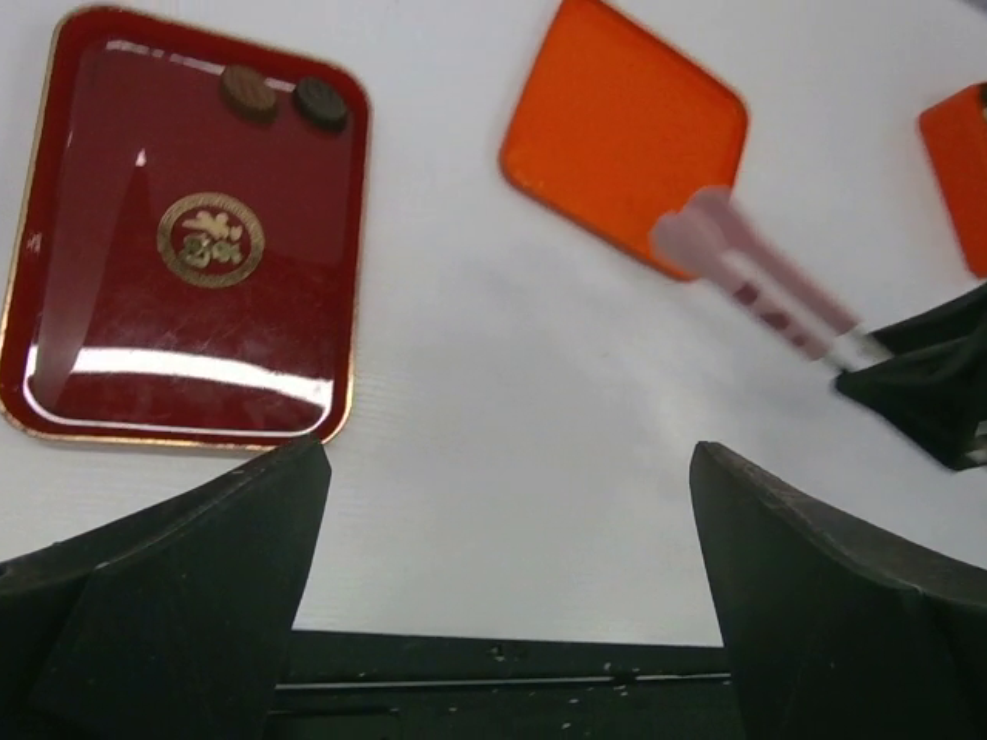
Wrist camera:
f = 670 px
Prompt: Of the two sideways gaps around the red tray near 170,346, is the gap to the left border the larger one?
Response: no

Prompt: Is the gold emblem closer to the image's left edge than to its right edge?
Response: yes

